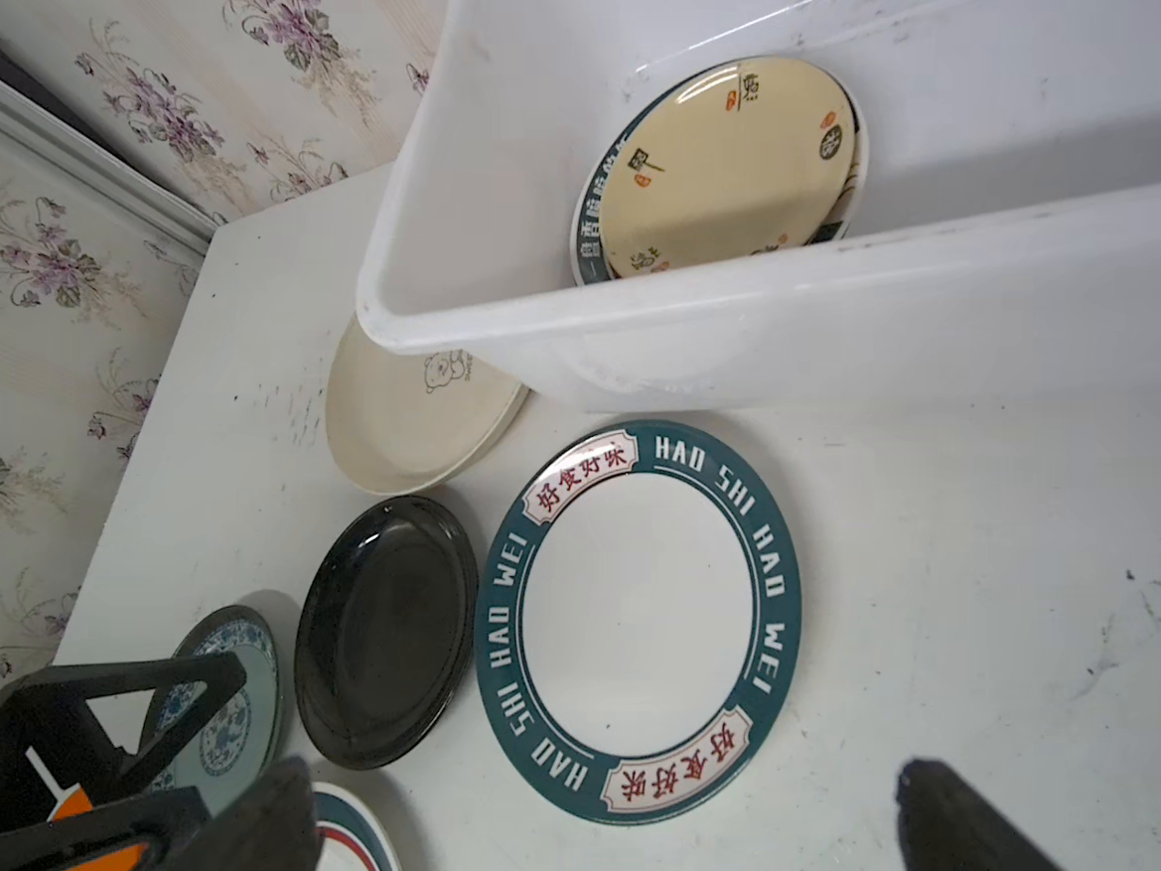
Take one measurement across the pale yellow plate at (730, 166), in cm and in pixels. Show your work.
Actual size ≈ 14.8 cm
Edges: (607, 183), (853, 137)
Size in pixels = √((853 − 607)² + (183 − 137)²) = 250 px
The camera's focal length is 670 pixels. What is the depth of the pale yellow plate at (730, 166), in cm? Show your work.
Distance from the camera = focal length × actual size / size in pixels = 670 × 14.8 / 250 = 39.7 cm
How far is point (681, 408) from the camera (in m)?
0.344
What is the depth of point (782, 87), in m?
0.386
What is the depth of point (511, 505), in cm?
38.9
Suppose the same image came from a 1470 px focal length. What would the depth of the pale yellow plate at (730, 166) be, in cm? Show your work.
Distance from the camera = focal length × actual size / size in pixels = 1470 × 14.8 / 250 = 87.0 cm
